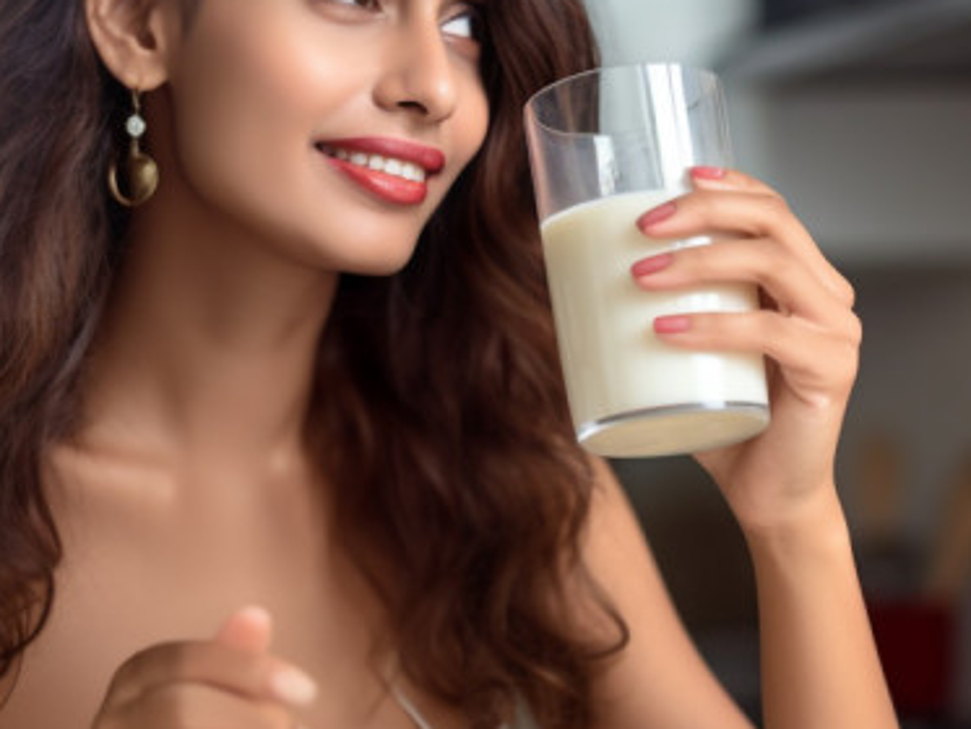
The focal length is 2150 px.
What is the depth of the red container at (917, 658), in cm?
289.1
